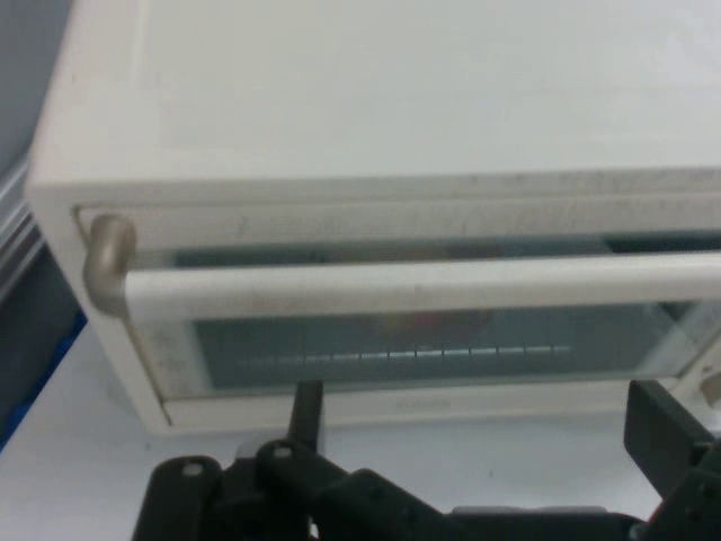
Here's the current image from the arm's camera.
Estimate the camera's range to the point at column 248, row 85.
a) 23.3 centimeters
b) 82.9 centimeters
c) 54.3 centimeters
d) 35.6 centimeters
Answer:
d
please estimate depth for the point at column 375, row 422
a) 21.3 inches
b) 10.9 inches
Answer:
a
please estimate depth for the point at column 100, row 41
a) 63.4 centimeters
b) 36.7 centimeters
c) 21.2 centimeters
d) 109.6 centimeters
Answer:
b
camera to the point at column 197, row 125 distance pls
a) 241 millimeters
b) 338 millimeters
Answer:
b
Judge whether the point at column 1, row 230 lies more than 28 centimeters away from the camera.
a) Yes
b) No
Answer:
a
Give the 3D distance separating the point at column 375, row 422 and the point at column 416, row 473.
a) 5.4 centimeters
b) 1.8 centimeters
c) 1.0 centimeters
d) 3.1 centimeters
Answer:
a
